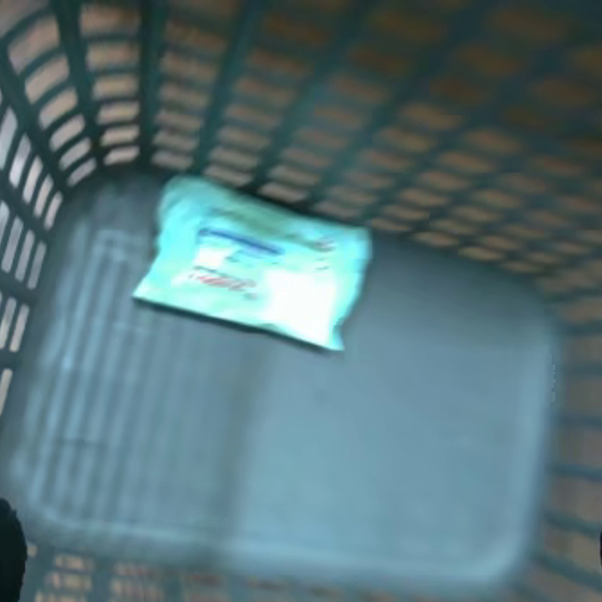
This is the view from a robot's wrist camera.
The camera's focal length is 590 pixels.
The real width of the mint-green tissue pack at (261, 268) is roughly 75 millimetres.
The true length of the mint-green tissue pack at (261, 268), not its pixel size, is 130 millimetres.
